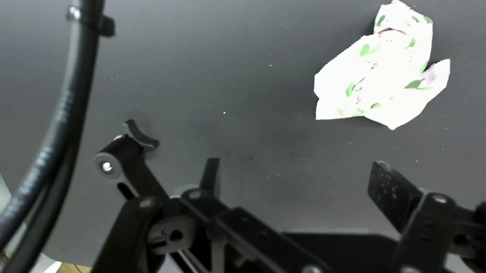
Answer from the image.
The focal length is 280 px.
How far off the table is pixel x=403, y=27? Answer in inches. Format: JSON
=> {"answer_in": 1.9}
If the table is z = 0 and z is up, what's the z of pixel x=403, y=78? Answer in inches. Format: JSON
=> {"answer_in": 2.8}
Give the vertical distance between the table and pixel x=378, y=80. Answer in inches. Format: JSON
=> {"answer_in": 2.8}
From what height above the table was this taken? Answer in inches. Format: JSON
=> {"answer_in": 15.2}
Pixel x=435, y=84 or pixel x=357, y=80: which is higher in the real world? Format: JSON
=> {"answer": "pixel x=357, y=80"}
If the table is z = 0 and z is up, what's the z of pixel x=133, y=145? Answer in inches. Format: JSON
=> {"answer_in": 8.2}
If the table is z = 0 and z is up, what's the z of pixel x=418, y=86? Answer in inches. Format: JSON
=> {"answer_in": 0.9}
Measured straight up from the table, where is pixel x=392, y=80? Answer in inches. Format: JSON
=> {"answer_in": 2.8}
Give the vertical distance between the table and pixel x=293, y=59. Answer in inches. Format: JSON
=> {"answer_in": 0.0}
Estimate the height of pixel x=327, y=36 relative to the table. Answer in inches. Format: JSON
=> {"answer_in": 0.0}
